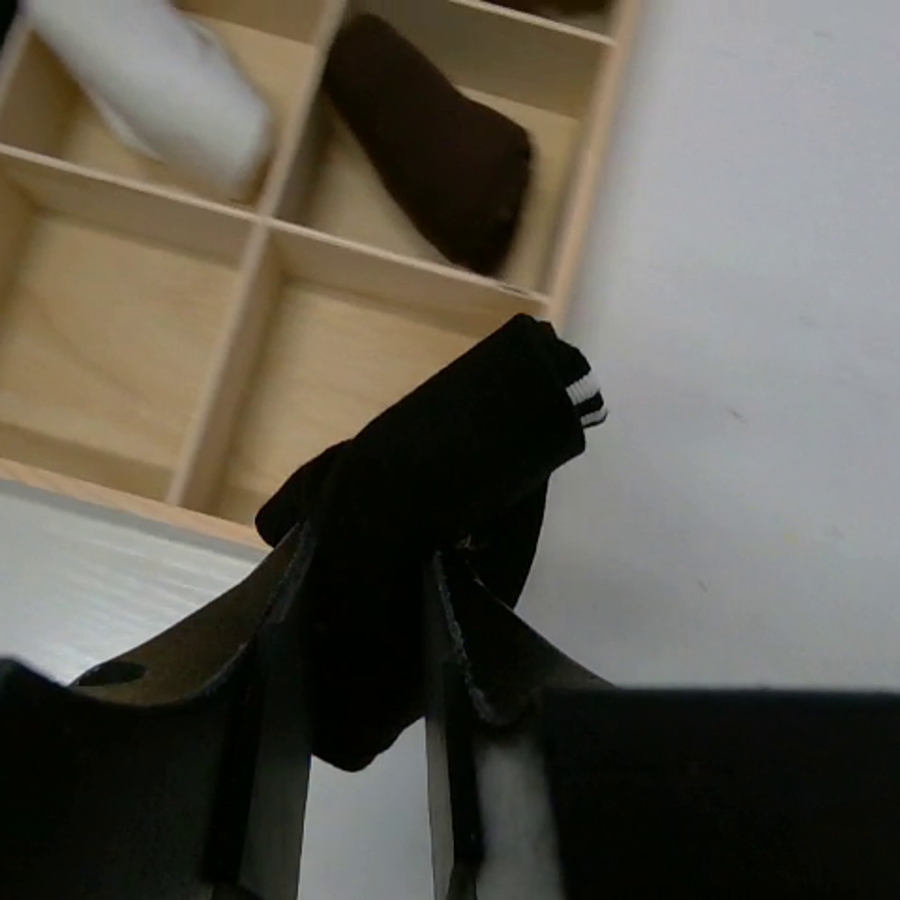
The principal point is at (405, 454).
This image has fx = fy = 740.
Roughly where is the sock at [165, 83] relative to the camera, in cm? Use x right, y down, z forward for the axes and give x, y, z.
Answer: -8.9, -13.8, 27.0
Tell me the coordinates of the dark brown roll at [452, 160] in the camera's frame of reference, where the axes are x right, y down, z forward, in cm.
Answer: 1.7, -11.0, 27.3
